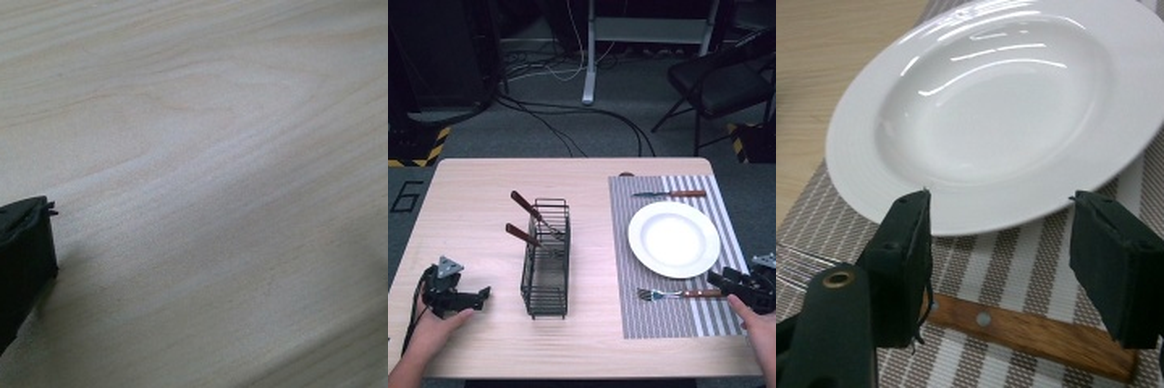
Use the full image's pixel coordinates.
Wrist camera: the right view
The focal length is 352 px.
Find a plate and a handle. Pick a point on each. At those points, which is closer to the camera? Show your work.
Plate: pixel (1009, 105), depth ≈ 24.0 cm
Handle: pixel (1017, 328), depth ≈ 14.9 cm
Depths: 14.9 < 24.0
Closer to the camera: handle
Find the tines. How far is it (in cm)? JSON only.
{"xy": [792, 267], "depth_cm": 22.2}
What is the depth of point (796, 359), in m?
0.049
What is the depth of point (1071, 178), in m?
0.159
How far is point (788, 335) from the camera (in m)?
0.063
